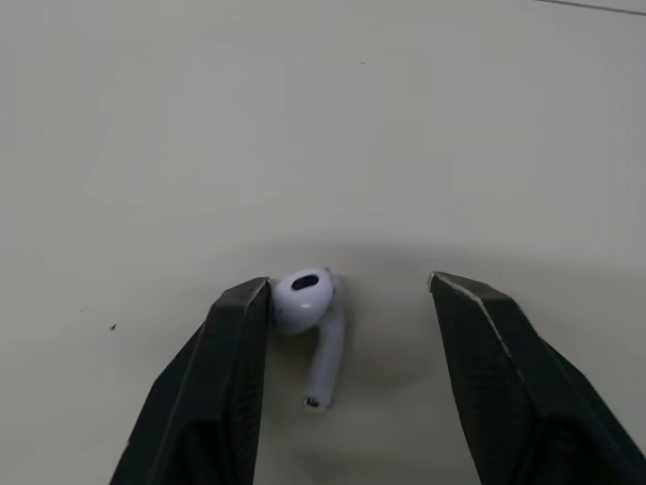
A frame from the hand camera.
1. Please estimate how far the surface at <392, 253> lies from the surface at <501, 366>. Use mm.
44 millimeters
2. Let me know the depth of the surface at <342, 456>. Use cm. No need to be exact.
9 centimeters
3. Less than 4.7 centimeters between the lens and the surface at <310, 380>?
no
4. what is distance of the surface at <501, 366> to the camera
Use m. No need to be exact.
0.07 meters
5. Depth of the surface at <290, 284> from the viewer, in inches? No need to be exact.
4 inches
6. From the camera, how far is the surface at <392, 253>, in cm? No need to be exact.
11 centimeters
